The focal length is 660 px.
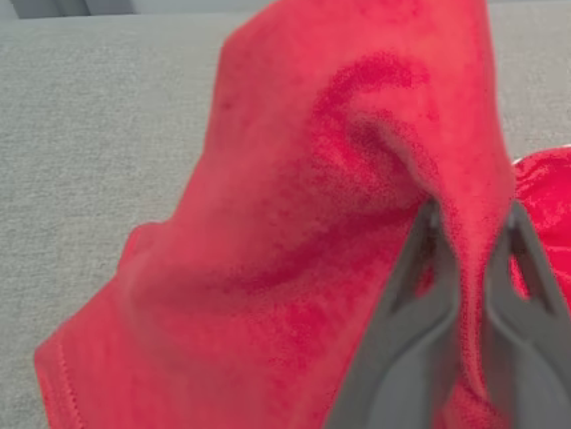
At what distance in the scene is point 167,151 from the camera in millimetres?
330

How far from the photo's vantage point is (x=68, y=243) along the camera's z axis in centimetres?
30.5

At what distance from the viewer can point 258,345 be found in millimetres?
149

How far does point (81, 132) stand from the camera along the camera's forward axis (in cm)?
34.6

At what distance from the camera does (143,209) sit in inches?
12.19

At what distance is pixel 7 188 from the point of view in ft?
1.079

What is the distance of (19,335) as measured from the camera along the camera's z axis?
28.2cm

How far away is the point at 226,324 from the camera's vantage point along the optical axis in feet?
0.513
